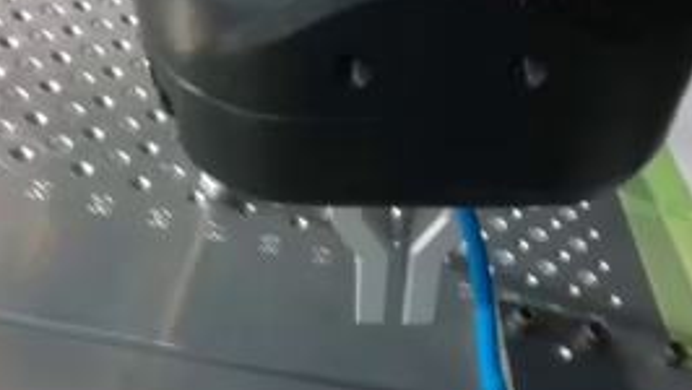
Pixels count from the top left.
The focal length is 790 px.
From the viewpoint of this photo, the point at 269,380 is 242 mm away.
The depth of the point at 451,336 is 284 mm.
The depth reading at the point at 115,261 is 255 mm.
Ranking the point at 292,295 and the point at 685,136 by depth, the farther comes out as the point at 685,136.
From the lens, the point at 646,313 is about 336 mm away.
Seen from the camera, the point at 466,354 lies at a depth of 281 mm.
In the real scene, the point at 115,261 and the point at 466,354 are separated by 126 mm, point to point.
